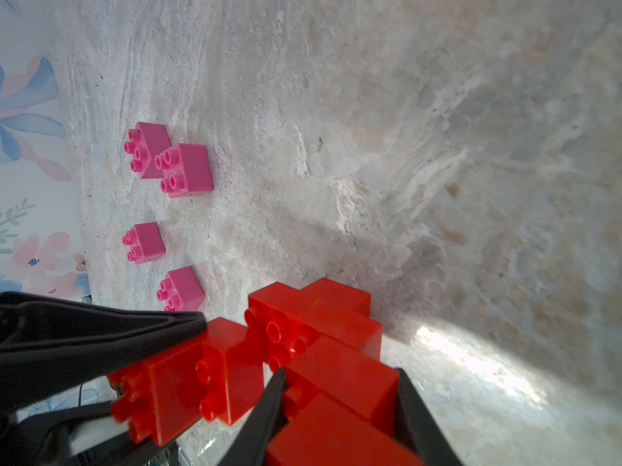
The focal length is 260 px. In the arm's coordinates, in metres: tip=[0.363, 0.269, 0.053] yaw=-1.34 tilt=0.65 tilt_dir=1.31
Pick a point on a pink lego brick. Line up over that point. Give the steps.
Pink lego brick: at (143, 240)
Spot straight below the gripper: (394, 332)
Gap right in the picture ≈ -0.255 m
Gap up in the picture ≈ 0.015 m
Picture right, in the arm's axes = (cos(yaw), sin(yaw)) = (cos(-1.34), sin(-1.34)) = (0.229, -0.973)
Picture up, in the arm's axes = (-sin(yaw), cos(yaw)) = (0.973, 0.229)
Move = gap right · picture right + gap up · picture up = -0.255 · (0.229, -0.973) + 0.015 · (0.973, 0.229) = (-0.044, 0.252) m
Target = tip + move = (0.363, 0.269) + (-0.044, 0.252) = (0.319, 0.521) m
Length of the move = √((-0.044)² + 0.252²) = 0.256 m
Lined up before the move (within 0.02 m)? 0.256 ≥ 0.02, so no
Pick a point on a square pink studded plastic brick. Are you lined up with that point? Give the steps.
Square pink studded plastic brick: at (182, 162)
Spot straight below the gripper: (394, 332)
Gap right in the picture ≈ -0.149 m
Gap up in the picture ≈ 0.079 m
Picture right, in the arm's axes = (cos(yaw), sin(yaw)) = (cos(-1.34), sin(-1.34)) = (0.229, -0.973)
Picture up, in the arm's axes = (-sin(yaw), cos(yaw)) = (0.973, 0.229)
Move = gap right · picture right + gap up · picture up = -0.149 · (0.229, -0.973) + 0.079 · (0.973, 0.229) = (0.043, 0.163) m
Target = tip + move = (0.363, 0.269) + (0.043, 0.163) = (0.406, 0.432) m
Length of the move = √(0.043² + 0.163²) = 0.169 m
Lined up (within 0.02 m)? 0.169 ≥ 0.02, so no
